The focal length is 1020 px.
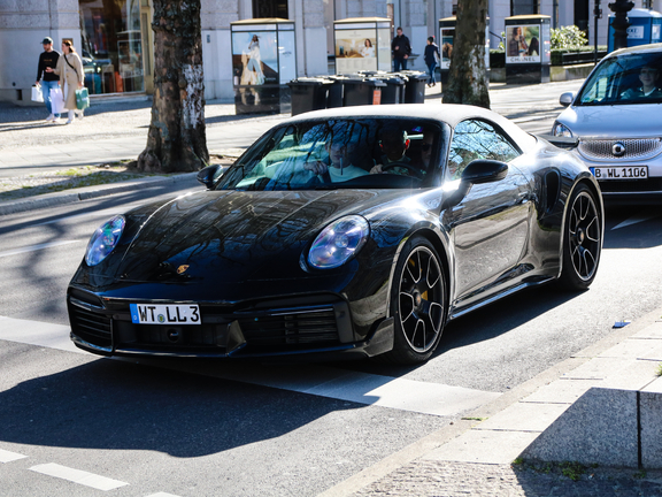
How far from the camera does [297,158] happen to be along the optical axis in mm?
6032

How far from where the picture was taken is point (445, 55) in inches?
1371

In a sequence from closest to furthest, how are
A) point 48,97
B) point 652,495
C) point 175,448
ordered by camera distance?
point 652,495 < point 175,448 < point 48,97

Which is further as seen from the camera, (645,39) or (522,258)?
(645,39)

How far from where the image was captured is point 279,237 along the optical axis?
5056 mm

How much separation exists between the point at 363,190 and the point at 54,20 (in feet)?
80.9

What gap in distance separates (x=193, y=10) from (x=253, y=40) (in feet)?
34.3

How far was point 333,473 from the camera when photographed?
3.92m

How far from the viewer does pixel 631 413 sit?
3609mm

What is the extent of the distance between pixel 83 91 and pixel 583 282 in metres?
18.2

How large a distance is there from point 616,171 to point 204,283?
5.77 meters

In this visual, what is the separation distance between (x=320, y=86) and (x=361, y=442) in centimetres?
1706

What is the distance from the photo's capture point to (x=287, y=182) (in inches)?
232

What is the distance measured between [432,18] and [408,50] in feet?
49.2

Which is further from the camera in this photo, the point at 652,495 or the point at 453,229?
the point at 453,229

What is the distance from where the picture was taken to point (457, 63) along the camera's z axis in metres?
22.4

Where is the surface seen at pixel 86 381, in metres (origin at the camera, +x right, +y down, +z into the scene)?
(-1.26, 0.68, 5.28)

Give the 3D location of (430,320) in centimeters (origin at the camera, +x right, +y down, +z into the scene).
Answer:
(52, 38, 540)

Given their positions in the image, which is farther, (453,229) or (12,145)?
(12,145)

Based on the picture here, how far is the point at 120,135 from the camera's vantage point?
21.0 metres

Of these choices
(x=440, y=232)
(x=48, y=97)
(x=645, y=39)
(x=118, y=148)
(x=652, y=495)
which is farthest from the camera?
(x=645, y=39)

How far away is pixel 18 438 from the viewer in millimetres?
4430

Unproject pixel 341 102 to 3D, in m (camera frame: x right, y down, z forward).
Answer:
(0.23, -3.00, 21.14)
